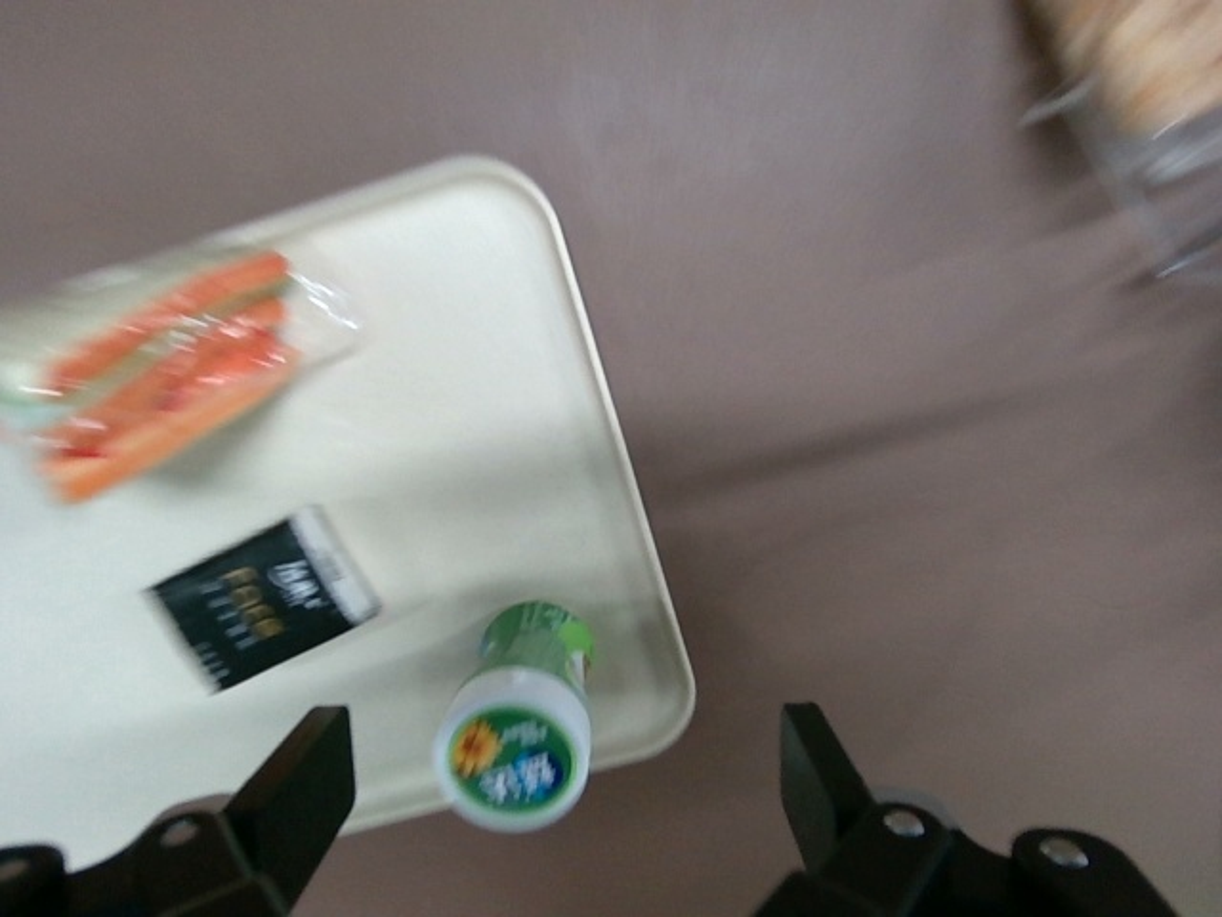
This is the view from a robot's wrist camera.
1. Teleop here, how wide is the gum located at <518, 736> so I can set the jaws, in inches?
About 1.9 in across.
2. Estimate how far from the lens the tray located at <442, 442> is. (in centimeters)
Somewhere near 31.4 cm.
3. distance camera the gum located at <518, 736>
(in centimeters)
25.0 cm, roughly.
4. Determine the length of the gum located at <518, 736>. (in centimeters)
9.3 cm end to end.
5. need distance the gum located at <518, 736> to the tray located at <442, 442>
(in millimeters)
Straight line: 127 mm.
